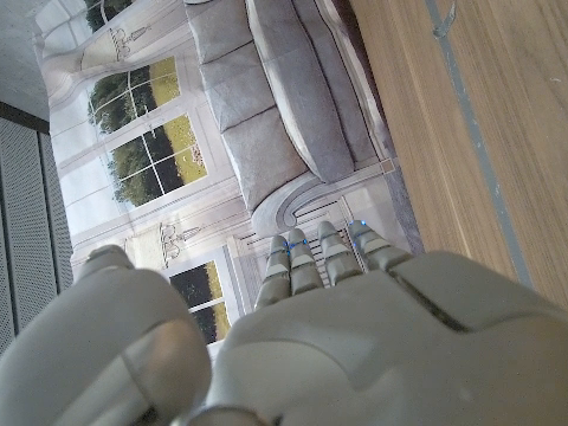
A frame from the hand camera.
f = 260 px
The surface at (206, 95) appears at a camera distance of 62.6 cm.
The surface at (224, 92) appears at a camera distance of 62.0 cm.
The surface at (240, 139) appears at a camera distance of 61.9 cm.
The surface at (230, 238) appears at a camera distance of 60.6 cm.
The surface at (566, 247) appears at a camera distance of 22.9 cm.
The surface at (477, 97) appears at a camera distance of 28.8 cm.
